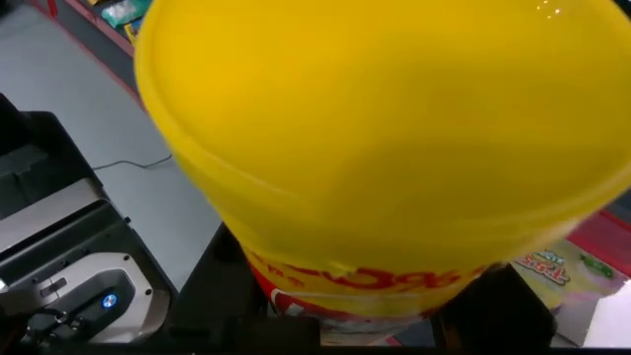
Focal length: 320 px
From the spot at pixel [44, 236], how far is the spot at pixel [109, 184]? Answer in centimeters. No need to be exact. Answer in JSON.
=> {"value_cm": 121}
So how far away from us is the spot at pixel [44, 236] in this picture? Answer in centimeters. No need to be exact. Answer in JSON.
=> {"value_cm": 42}
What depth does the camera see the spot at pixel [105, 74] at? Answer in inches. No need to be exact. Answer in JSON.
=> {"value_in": 74}
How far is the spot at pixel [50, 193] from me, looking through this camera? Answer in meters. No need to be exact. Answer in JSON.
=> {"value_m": 0.45}
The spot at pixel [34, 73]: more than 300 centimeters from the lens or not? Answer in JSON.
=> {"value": false}
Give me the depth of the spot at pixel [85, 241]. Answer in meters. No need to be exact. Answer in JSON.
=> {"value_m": 0.43}
